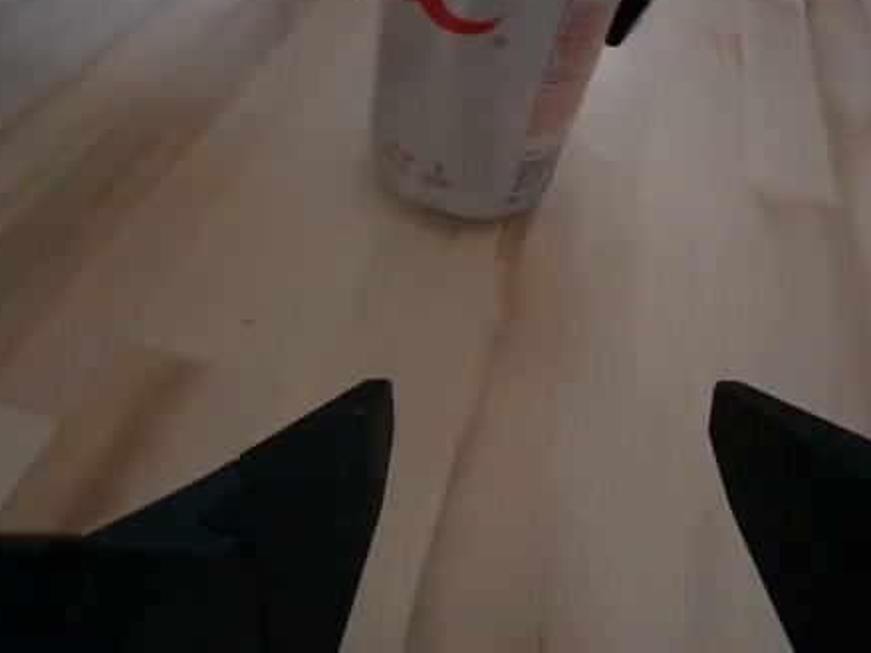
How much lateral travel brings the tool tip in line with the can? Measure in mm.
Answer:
10 to the left
